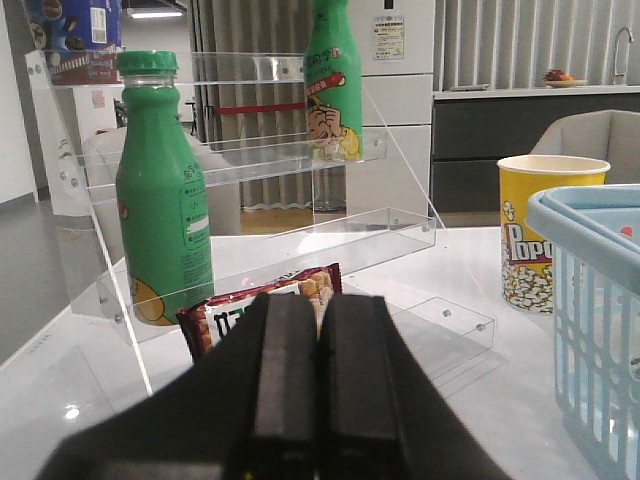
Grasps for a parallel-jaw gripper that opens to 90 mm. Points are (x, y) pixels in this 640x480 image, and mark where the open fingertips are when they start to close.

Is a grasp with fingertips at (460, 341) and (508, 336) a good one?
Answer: Yes

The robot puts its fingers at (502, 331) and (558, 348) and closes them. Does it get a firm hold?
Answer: No

